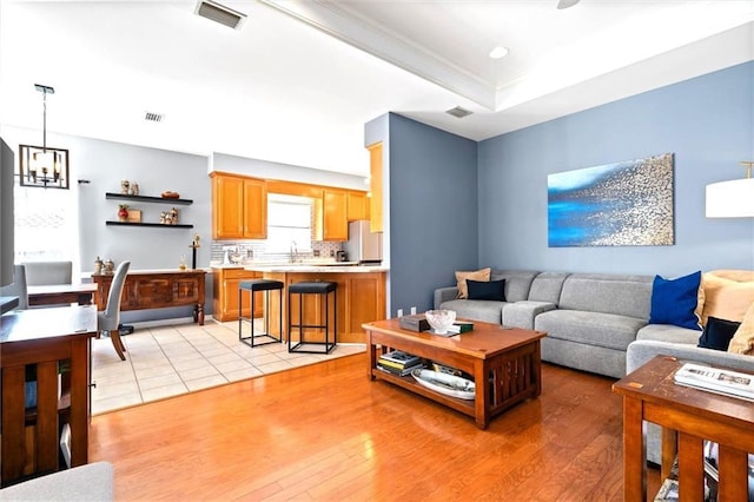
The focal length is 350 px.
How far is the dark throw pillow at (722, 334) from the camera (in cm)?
170.5
